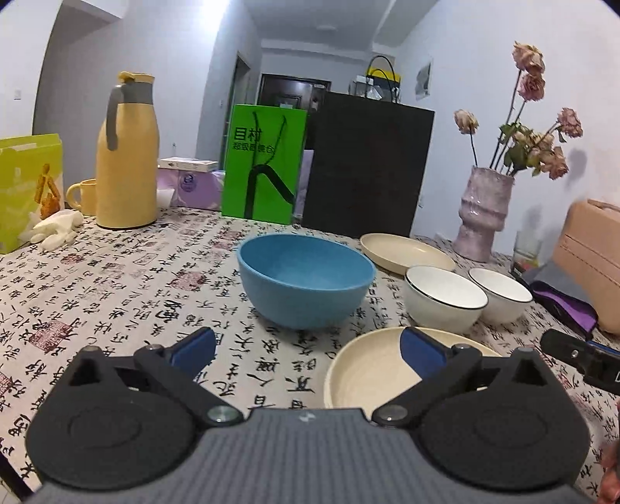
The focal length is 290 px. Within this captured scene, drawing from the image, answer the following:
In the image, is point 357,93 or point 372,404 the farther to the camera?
point 357,93

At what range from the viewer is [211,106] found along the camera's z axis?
281.9 cm

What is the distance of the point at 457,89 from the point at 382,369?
6.530ft

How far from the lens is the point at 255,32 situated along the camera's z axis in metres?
3.484

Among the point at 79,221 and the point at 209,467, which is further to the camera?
the point at 79,221

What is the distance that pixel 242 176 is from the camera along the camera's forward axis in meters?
0.675

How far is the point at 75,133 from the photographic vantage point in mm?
2527

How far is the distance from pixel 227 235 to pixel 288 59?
510.7cm

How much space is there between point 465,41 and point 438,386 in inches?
86.96

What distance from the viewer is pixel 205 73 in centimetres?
241.5

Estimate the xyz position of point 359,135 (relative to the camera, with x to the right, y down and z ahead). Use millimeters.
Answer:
(118, -285, 622)

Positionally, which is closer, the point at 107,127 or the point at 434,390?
the point at 434,390

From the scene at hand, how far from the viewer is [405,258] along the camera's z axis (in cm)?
62.1

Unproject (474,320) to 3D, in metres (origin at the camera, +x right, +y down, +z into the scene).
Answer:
(0.204, 0.076, 0.311)

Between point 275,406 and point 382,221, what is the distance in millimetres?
541

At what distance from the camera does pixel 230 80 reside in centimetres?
315.1

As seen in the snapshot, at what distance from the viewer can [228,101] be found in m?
3.384
